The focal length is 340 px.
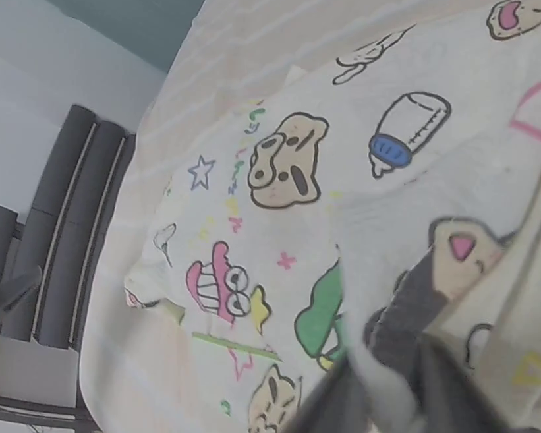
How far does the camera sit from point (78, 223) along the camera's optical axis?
5.669 feet

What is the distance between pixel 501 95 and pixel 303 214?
0.09 m

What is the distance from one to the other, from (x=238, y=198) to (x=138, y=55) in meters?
2.23

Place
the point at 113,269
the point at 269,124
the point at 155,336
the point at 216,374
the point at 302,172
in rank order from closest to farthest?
the point at 302,172 → the point at 269,124 → the point at 216,374 → the point at 155,336 → the point at 113,269

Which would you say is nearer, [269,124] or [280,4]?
[269,124]

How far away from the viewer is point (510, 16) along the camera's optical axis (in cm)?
8.1

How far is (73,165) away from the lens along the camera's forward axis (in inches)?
69.40

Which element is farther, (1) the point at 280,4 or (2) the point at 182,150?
(2) the point at 182,150

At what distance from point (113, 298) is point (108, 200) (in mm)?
1542

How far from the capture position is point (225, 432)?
0.684 feet

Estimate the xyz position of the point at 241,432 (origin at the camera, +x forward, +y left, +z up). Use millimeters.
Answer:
(197, 24, -129)

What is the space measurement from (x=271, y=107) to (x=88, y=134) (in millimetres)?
1976

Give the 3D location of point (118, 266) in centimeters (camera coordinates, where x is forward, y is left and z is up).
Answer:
(48.5, 21.2, -7.1)

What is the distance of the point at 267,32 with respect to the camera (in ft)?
1.17

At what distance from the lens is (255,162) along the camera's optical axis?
0.558 feet

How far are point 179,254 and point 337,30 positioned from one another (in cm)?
20.4

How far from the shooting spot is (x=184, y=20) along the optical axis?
1747mm

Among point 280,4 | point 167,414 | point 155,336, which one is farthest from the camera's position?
point 280,4

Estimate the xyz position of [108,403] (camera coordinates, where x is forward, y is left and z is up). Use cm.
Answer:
(39.2, 20.4, -22.1)

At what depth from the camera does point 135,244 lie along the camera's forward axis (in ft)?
1.48

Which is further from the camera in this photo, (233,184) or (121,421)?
(121,421)

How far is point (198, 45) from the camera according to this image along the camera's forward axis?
22.87 inches

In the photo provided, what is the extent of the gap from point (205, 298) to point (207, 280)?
0.43 inches
